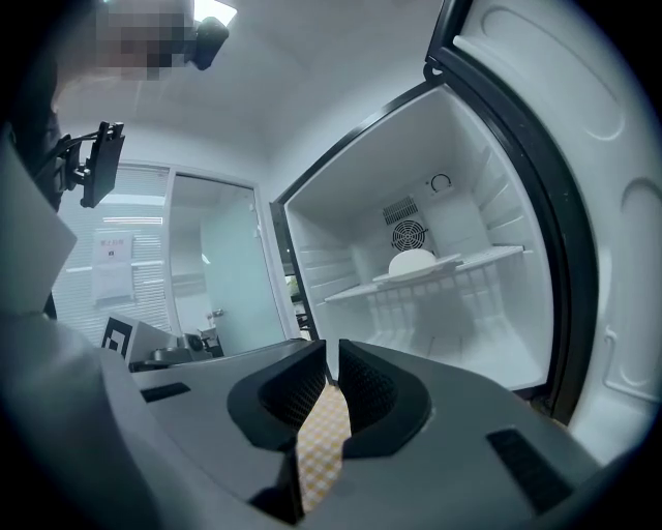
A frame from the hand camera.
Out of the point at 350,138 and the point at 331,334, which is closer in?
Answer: the point at 350,138
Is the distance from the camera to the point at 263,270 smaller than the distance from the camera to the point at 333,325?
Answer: no
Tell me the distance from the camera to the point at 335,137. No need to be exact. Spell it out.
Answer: one hundred twenty-one centimetres
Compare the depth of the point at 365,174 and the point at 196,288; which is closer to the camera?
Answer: the point at 365,174
